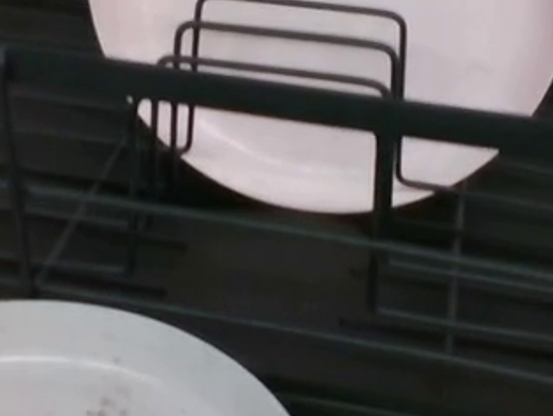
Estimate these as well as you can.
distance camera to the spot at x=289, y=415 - 35.8 cm
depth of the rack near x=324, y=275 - 40.8 cm
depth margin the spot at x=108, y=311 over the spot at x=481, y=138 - 7.7 cm
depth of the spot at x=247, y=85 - 29.7 cm
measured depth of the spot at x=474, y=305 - 39.7 cm
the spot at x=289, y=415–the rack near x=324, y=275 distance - 6.8 cm
